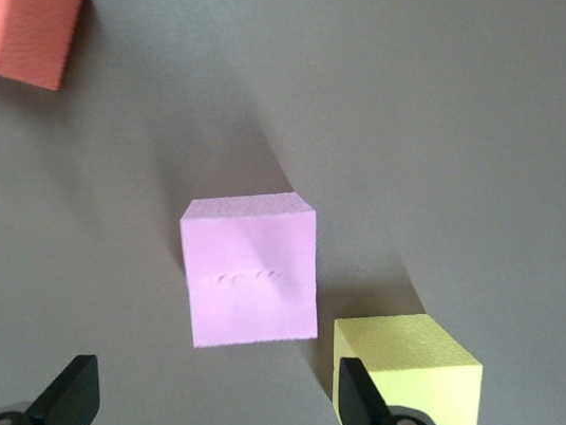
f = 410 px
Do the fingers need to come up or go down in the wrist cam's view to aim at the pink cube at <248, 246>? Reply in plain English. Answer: In my own camera frame, to point at the pink cube at <248, 246> I have to go up.
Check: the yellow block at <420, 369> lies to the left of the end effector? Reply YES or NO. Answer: NO.
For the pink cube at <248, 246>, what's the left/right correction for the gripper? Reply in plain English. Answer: With respect to the gripper tips, the lateral displacement of the pink cube at <248, 246> is 0.012 m to the right.
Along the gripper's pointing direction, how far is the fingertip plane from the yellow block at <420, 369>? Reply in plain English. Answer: Along the gripper's pointing direction, the yellow block at <420, 369> lies ahead of the fingertips by 0.036 m.
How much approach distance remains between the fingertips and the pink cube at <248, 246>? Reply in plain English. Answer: Along the tool axis, the pink cube at <248, 246> sits beyond the tool tip by 0.025 m.
